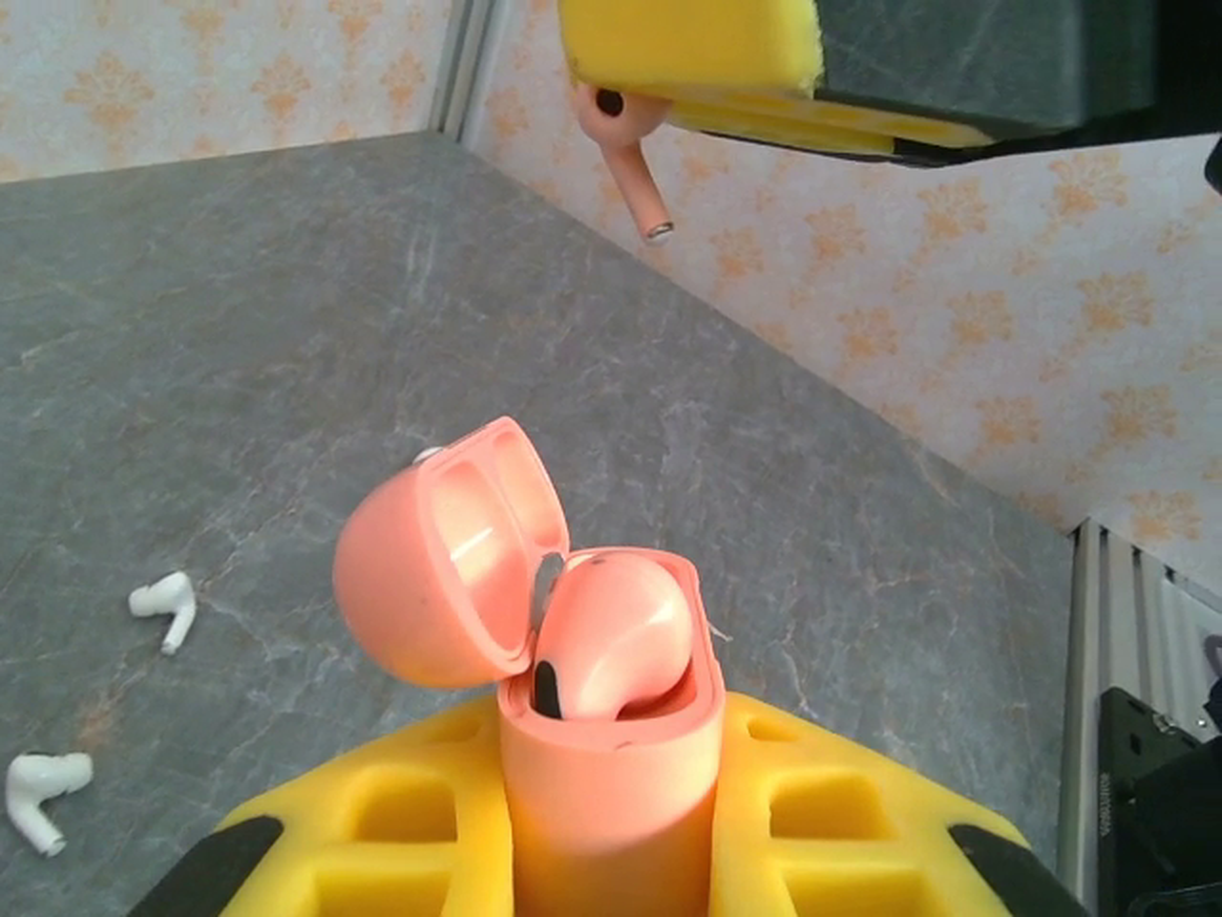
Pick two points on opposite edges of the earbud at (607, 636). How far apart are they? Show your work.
Physical span ≈ 1.4 cm
Edge pixels: (539, 636), (692, 636)
Apparent span = 692 - 539 = 153 px
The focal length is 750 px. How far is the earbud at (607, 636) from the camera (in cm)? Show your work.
Distance = focal length · physical span / apparent span = 750 · 1.4 / 153 = 6.9 cm
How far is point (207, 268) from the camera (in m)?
0.469
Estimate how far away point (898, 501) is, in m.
0.557
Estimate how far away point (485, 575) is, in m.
0.079
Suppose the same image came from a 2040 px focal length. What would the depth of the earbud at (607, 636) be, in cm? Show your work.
Distance = focal length · physical span / apparent span = 2040 · 1.4 / 153 = 18.7 cm
